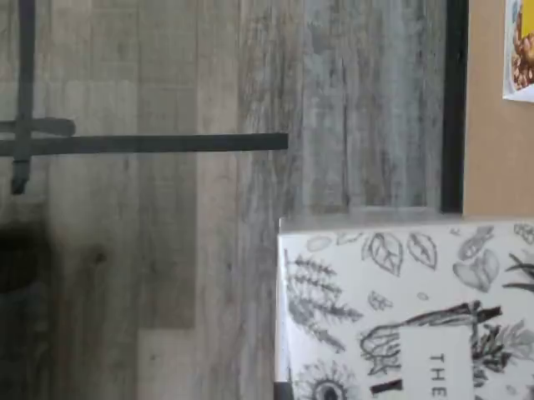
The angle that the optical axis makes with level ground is 87 degrees.
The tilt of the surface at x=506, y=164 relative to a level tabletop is 1 degree.
